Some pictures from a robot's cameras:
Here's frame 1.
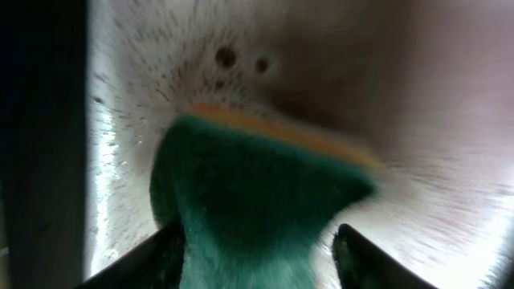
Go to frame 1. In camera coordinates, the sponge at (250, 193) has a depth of 0.089 metres.
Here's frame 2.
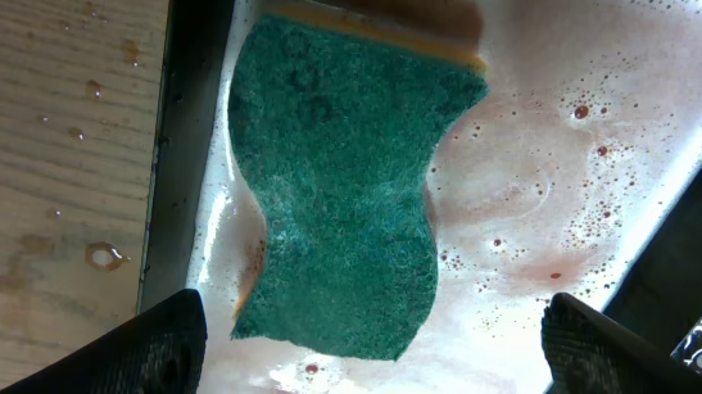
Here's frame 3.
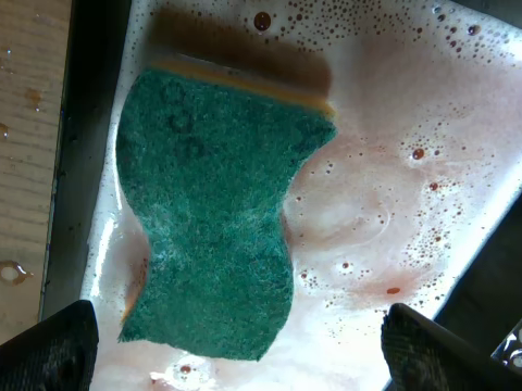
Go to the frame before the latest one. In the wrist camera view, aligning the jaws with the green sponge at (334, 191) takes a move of 0.012 metres left and 0.005 metres up.
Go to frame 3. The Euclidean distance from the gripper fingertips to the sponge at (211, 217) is 0.045 metres.
